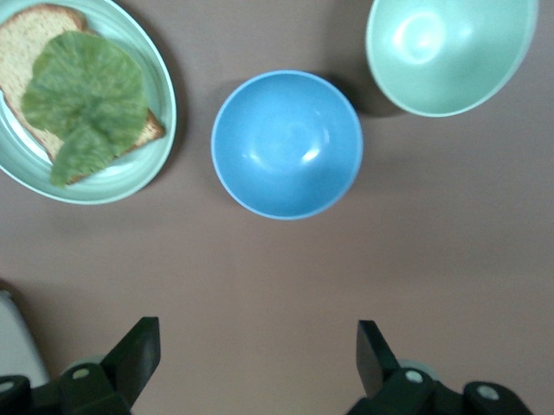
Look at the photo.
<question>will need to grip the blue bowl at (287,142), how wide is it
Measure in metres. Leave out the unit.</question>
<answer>0.135</answer>
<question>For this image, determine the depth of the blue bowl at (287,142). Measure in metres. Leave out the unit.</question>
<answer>0.349</answer>
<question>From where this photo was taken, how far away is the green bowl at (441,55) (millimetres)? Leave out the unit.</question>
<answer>315</answer>
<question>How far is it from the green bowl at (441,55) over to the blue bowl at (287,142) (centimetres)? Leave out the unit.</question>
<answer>16.7</answer>
